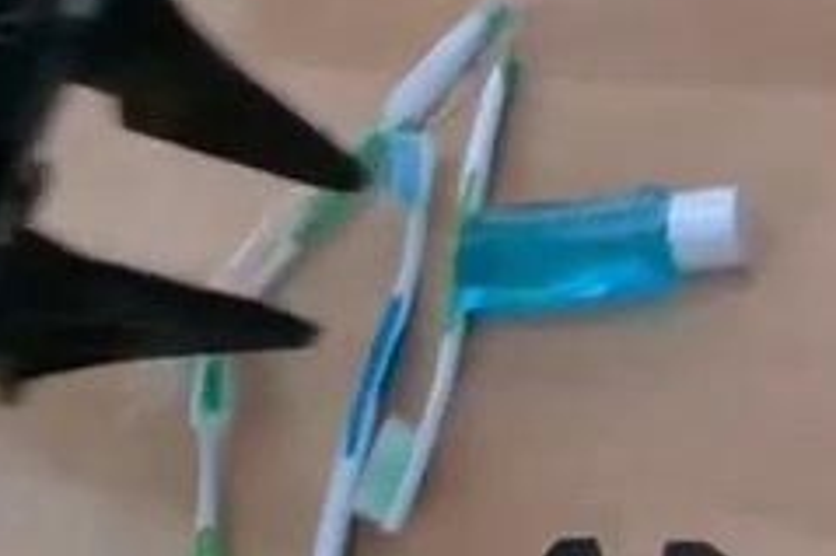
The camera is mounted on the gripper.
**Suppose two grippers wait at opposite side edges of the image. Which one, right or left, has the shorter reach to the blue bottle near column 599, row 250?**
right

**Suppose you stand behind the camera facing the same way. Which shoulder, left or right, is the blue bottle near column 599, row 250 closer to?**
right

